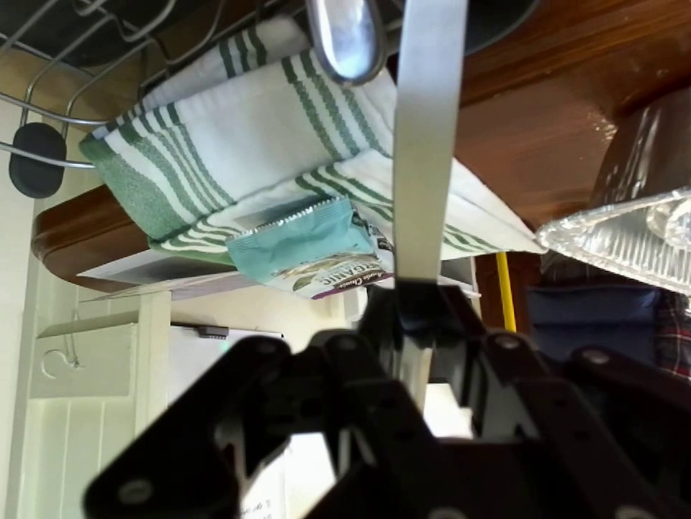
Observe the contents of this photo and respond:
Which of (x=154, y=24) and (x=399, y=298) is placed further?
(x=154, y=24)

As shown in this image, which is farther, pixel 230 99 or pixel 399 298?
pixel 230 99

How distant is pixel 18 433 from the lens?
76.4 centimetres

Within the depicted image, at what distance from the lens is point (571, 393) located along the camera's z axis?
0.102 m

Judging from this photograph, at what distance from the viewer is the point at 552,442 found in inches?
3.46

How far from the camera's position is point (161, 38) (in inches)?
14.07

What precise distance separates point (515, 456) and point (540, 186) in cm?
32.5

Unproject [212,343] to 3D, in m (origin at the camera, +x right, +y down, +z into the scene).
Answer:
(-0.657, 0.415, 2.572)

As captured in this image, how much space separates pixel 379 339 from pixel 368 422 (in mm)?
36

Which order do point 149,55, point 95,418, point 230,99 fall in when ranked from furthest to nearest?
1. point 95,418
2. point 149,55
3. point 230,99

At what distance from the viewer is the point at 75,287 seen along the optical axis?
751mm

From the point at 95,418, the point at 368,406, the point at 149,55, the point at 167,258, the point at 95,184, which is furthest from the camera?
the point at 95,418

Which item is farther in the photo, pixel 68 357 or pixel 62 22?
pixel 68 357

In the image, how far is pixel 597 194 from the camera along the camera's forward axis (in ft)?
0.912

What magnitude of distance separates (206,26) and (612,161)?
256 millimetres

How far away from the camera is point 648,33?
0.757 feet

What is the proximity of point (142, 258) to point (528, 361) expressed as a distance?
1.548 feet

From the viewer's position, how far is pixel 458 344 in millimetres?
135

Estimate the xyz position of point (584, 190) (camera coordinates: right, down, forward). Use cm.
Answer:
(17.5, -5.1, 40.1)

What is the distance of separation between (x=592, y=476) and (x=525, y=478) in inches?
0.50

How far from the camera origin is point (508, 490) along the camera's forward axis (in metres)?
0.085

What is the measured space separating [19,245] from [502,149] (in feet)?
5.718

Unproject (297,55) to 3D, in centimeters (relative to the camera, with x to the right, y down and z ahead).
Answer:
(-2.5, -10.7, 27.8)
